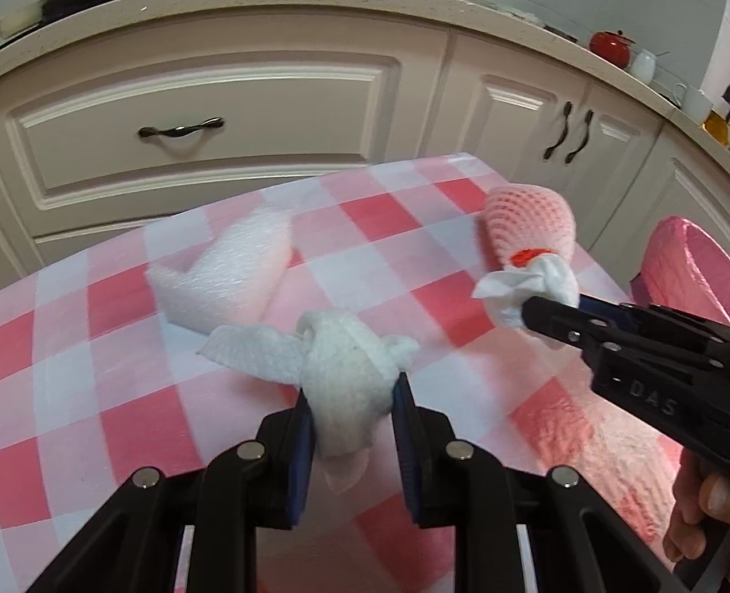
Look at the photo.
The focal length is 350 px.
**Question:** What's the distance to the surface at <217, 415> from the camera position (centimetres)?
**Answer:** 17.8 cm

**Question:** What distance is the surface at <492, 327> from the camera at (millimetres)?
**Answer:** 248 mm

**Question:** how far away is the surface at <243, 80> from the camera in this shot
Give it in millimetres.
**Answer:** 379 mm

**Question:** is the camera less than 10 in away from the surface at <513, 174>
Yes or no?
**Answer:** No

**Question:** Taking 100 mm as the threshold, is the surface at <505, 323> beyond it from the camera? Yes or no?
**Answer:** Yes

